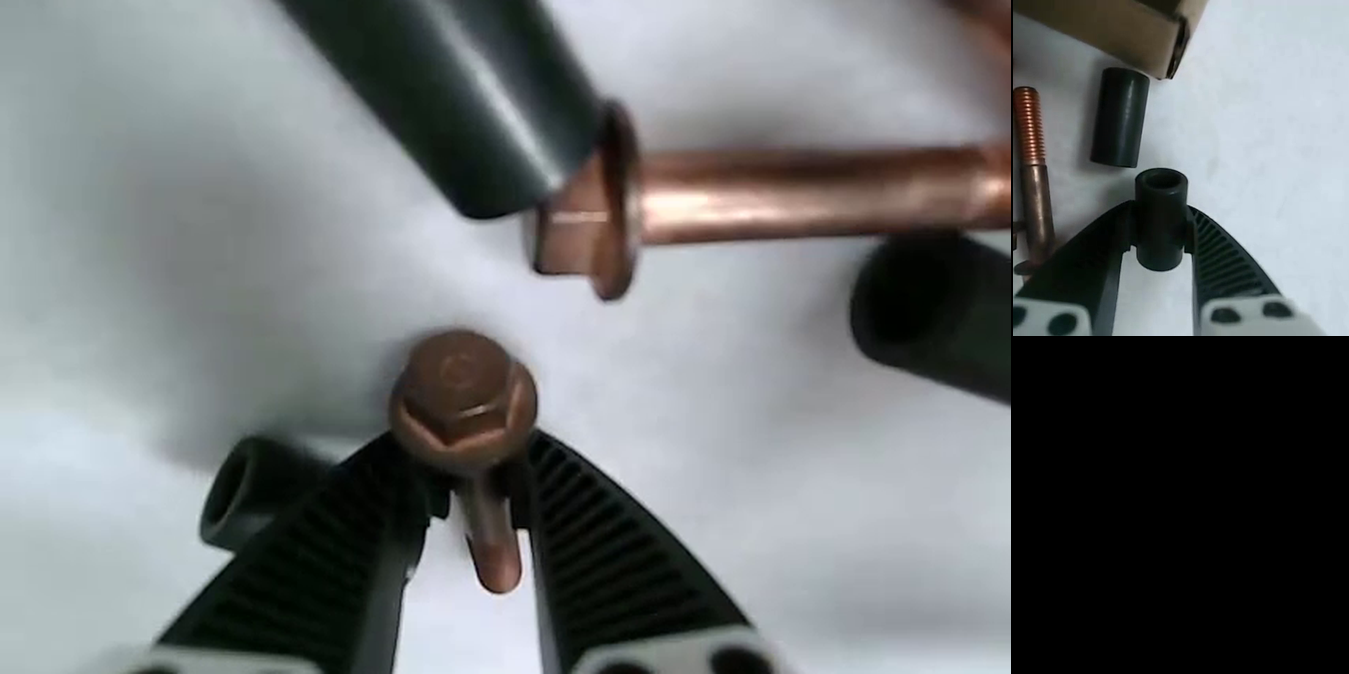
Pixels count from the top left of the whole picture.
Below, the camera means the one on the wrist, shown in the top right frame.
**Question:** Could you tell me whether the black sleeve at 1162,197 would fit into a gap 35 mm wide?
**Answer:** Yes.

**Question:** Estimate the physical length of the black sleeve at 1162,197 from the picture. Report lengths in mm. Leave out the unit.
**Answer:** 39

**Question:** How far off is the black sleeve at 1162,197 from whoever took this picture in mm? Leave out the unit.
**Answer:** 107

